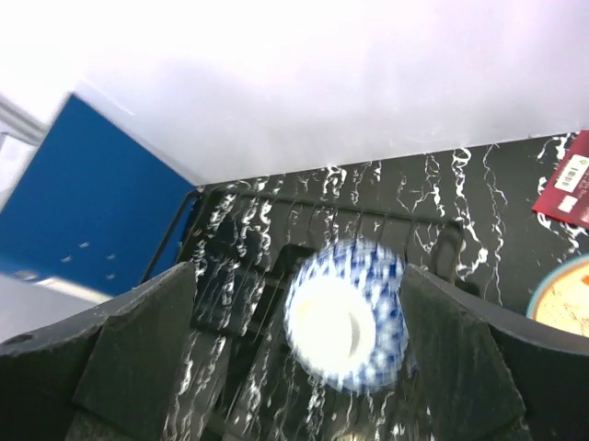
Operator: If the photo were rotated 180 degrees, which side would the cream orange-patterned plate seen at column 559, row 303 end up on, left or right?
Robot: left
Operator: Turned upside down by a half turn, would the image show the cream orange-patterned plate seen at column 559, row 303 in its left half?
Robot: yes
